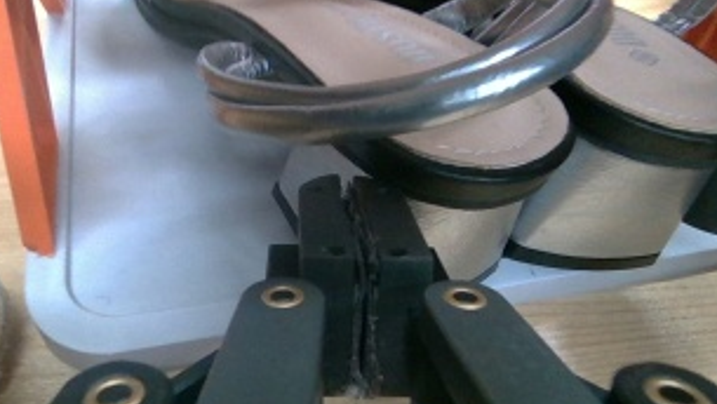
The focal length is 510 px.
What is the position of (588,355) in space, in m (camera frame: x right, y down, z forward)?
(0.066, 0.044, 0.150)

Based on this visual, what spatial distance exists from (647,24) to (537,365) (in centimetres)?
12.2

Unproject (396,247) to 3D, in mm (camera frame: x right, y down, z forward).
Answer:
(6, 7, 80)

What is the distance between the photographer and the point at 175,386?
0.203 feet

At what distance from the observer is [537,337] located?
67 millimetres

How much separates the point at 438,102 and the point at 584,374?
0.110 metres

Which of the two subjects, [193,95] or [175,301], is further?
[193,95]

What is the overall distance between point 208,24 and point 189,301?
87 mm

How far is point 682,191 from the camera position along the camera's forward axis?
0.447 ft

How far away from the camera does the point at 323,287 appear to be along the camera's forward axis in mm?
80

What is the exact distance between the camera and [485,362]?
0.204 feet

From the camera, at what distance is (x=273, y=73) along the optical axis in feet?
0.390

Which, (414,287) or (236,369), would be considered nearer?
(236,369)

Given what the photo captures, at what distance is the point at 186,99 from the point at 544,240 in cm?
12.2

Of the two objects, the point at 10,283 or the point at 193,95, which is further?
the point at 193,95

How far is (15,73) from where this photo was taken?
10.9 centimetres

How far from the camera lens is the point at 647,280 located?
17.1cm

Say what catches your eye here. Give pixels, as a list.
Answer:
- silver strappy sandal [426, 99]
